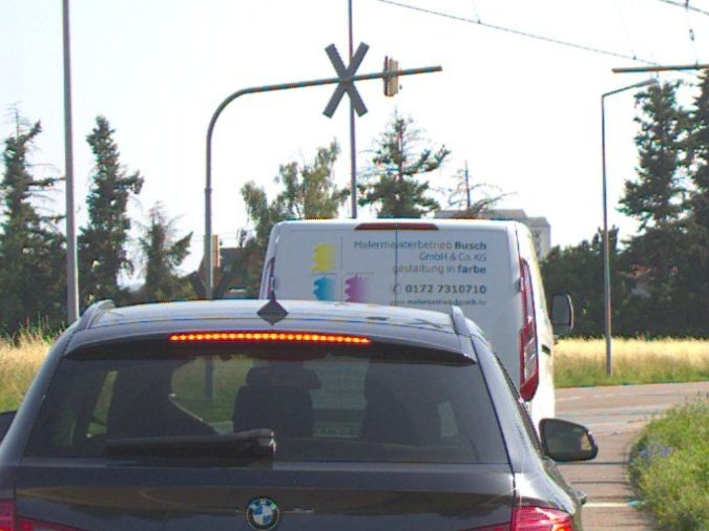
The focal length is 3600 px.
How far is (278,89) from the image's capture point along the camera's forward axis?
198 ft

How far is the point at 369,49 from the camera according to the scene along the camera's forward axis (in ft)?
196

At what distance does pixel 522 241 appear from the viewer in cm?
2240

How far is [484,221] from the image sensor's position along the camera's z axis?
22419 millimetres

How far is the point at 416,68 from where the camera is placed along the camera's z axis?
59.3 m

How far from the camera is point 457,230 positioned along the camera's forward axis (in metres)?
22.4
